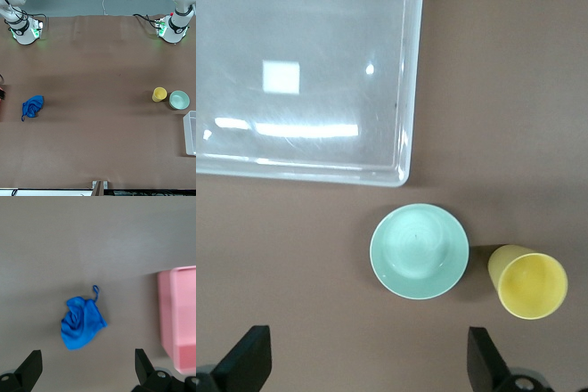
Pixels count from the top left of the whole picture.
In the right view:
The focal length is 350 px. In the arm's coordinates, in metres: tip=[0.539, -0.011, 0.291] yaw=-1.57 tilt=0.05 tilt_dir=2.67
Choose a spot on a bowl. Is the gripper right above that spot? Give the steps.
Bowl: pixel (419, 252)
Spot straight below the gripper: (387, 236)
Offset right in the picture: about 0.043 m
Offset up in the picture: about -0.022 m
Picture right, in the arm's axes = (cos(yaw), sin(yaw)) = (cos(-1.57), sin(-1.57)) = (0.001, -1.000)
Picture up, in the arm's axes = (-sin(yaw), cos(yaw)) = (1.000, 0.001)
Move = offset right * picture right + offset up * picture up = 0.043 * (0.001, -1.000) + (-0.022) * (1.000, 0.001) = (-0.022, -0.043) m
Target = tip + move = (0.539, -0.011) + (-0.022, -0.043) = (0.517, -0.054) m
Distance to move = sqrt((-0.022)^2 + (-0.043)^2) = 0.048 m
Lined up (within 0.02 m)? 0.048 >= 0.02, so no
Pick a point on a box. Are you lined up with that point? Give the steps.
Box: pixel (411, 88)
Spot straight below the gripper: (387, 236)
Offset right in the picture: about 0.030 m
Offset up in the picture: about 0.165 m
Picture right, in the arm's axes = (cos(yaw), sin(yaw)) = (cos(-1.57), sin(-1.57)) = (0.001, -1.000)
Picture up, in the arm's axes = (-sin(yaw), cos(yaw)) = (1.000, 0.001)
Move = offset right * picture right + offset up * picture up = 0.030 * (0.001, -1.000) + 0.165 * (1.000, 0.001) = (0.165, -0.030) m
Target = tip + move = (0.539, -0.011) + (0.165, -0.030) = (0.704, -0.041) m
Distance to move = sqrt(0.165^2 + (-0.030)^2) = 0.168 m
Lined up (within 0.02 m)? 0.168 >= 0.02, so no
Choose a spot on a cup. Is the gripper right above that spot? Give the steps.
Cup: pixel (529, 284)
Spot straight below the gripper: (387, 236)
Offset right in the picture: about 0.178 m
Offset up in the picture: about -0.059 m
Picture right, in the arm's axes = (cos(yaw), sin(yaw)) = (cos(-1.57), sin(-1.57)) = (0.001, -1.000)
Picture up, in the arm's axes = (-sin(yaw), cos(yaw)) = (1.000, 0.001)
Move = offset right * picture right + offset up * picture up = 0.178 * (0.001, -1.000) + (-0.059) * (1.000, 0.001) = (-0.059, -0.178) m
Target = tip + move = (0.539, -0.011) + (-0.059, -0.178) = (0.480, -0.189) m
Distance to move = sqrt((-0.059)^2 + (-0.178)^2) = 0.188 m
Lined up (within 0.02 m)? 0.188 >= 0.02, so no
